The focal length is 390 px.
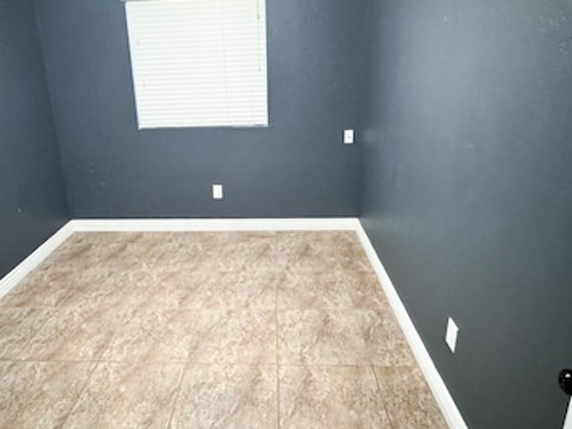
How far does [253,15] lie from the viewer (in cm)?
286

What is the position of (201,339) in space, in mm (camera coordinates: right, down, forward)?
(-500, 697, 2245)

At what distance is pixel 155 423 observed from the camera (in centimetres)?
175

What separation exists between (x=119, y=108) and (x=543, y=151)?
298cm

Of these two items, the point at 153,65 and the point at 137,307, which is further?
the point at 153,65

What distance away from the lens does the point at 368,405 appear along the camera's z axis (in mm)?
1898

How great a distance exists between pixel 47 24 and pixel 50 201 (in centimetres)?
146

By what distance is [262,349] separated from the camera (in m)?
2.20

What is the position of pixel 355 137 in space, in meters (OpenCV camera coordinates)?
(0.56, -0.67, 3.30)

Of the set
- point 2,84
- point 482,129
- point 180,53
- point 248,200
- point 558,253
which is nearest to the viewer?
point 558,253

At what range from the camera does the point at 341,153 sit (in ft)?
11.0

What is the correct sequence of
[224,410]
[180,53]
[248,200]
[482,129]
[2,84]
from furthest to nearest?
1. [248,200]
2. [180,53]
3. [2,84]
4. [224,410]
5. [482,129]

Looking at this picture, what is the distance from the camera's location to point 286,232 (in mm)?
3563

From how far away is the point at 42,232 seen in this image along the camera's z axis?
303cm

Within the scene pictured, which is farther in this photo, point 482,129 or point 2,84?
point 2,84

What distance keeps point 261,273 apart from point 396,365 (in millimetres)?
1118

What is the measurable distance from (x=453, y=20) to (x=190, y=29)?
207 cm

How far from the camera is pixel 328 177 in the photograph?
11.3 ft

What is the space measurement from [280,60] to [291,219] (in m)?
1.39

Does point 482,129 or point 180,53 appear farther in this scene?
point 180,53

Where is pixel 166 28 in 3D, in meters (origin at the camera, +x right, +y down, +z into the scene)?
(-0.97, -1.49, 2.87)

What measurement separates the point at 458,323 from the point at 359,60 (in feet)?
6.99

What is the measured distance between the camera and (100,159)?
128 inches
